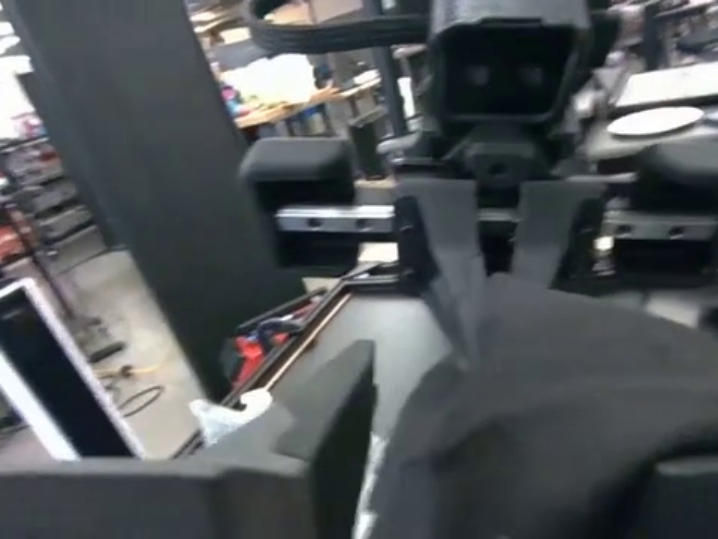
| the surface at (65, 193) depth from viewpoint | 18 ft |
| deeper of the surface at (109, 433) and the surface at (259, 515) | the surface at (109, 433) |
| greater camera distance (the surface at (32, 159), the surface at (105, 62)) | the surface at (32, 159) |
